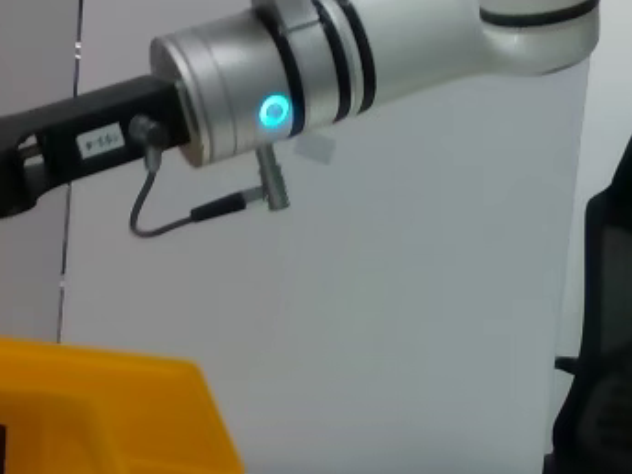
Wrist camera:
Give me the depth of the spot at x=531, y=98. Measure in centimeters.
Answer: Approximately 83.3 cm
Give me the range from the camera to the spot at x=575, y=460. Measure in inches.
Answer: Approximately 87.8 in
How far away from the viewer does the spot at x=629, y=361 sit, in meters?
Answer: Approximately 2.236 m
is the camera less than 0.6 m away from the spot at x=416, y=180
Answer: No
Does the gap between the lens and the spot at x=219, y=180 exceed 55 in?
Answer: No
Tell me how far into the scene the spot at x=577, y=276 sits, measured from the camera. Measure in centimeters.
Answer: Approximately 245.0 cm
